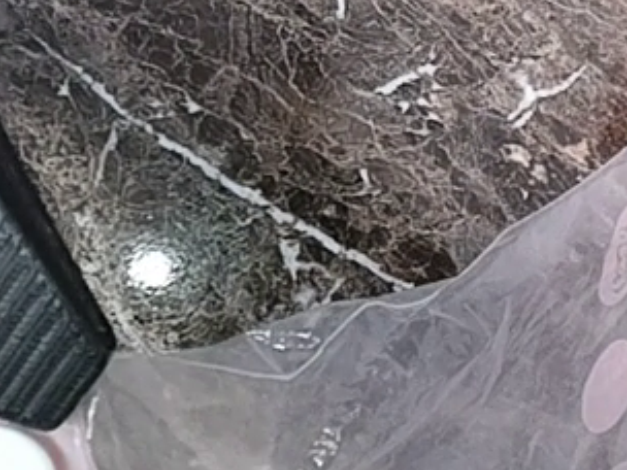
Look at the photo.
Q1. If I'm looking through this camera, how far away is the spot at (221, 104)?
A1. about 14.0 inches

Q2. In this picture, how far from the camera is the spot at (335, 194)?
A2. about 13.2 inches

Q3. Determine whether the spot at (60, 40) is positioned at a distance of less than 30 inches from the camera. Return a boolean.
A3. true

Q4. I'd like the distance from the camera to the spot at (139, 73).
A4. about 14.3 inches

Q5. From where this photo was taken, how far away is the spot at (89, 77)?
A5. about 14.1 inches

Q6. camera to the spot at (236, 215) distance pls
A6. about 12.9 inches

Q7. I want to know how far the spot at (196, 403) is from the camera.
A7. about 11.3 inches

